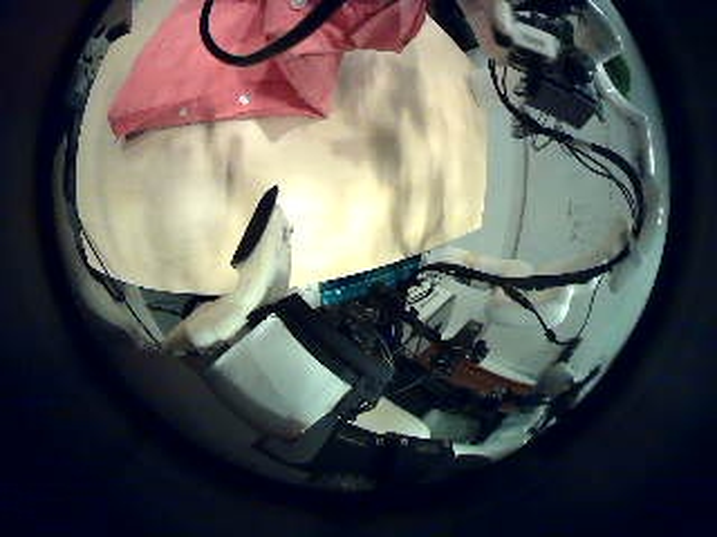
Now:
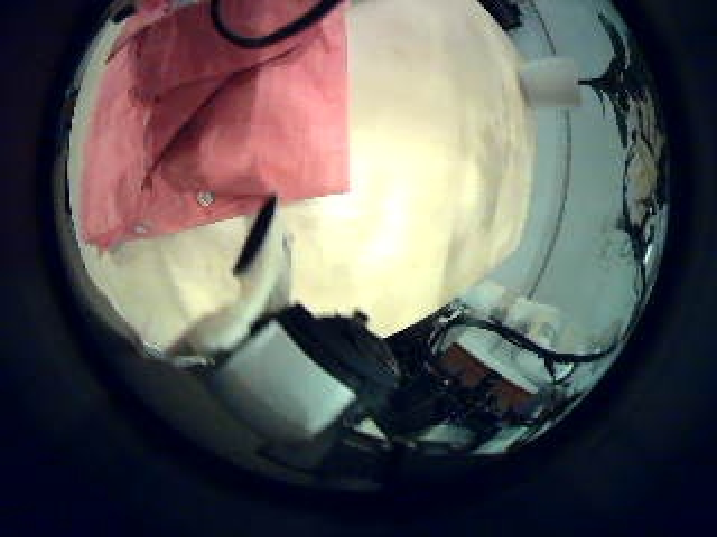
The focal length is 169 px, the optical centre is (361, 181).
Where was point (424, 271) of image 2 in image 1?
[383, 203]
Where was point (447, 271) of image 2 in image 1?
[405, 214]
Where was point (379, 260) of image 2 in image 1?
[346, 176]
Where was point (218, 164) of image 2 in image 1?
[262, 79]
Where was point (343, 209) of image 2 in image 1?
[323, 128]
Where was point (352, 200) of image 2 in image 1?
[329, 124]
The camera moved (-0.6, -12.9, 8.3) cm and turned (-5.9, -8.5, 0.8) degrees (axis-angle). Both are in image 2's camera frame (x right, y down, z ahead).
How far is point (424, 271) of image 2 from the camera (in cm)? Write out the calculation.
Same point in image 1: (383, 203)
Lens distortion: too large to triangulate
Depth by eye ≈ 23.0 cm
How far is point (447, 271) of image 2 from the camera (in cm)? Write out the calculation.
Same point in image 1: (405, 214)
Lens distortion: too large to triangulate
Depth by eye ≈ 26.1 cm
